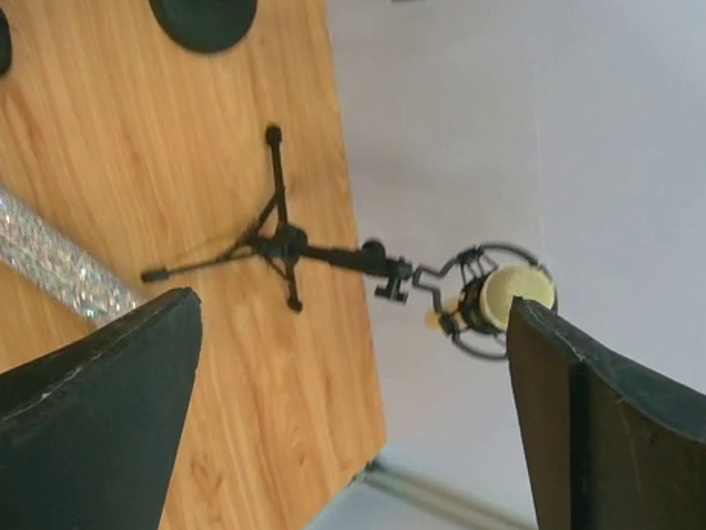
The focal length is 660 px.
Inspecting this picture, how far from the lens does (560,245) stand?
0.63 meters

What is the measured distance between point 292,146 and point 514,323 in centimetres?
57.0

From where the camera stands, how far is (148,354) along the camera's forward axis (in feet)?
0.39

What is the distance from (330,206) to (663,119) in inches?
14.18

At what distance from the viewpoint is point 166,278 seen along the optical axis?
0.59 metres

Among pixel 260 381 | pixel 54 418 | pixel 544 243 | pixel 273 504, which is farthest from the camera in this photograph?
pixel 273 504

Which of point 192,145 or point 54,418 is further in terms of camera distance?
point 192,145

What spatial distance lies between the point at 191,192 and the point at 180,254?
0.183 feet

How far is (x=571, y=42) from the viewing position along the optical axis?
1.799ft

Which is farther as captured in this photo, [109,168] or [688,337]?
[688,337]

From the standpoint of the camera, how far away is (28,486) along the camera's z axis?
0.08m

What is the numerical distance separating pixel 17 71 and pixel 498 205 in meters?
0.44

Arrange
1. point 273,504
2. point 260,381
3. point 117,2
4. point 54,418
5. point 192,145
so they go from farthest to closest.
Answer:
point 273,504 > point 260,381 > point 192,145 > point 117,2 > point 54,418

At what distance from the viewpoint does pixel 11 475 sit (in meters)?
0.08

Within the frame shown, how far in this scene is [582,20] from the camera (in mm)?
536

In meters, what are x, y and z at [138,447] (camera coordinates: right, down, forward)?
(-0.036, 0.031, 0.115)

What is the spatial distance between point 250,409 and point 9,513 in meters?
0.64

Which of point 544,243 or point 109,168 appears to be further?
point 544,243

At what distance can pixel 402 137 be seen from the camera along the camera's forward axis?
2.283 feet

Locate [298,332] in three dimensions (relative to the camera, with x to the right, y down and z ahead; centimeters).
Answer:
(-5.9, 7.4, 73.7)

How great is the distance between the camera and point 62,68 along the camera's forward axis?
48.5 centimetres

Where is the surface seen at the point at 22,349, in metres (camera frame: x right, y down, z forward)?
(-0.245, 0.062, 0.500)

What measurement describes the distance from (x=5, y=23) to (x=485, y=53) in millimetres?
394
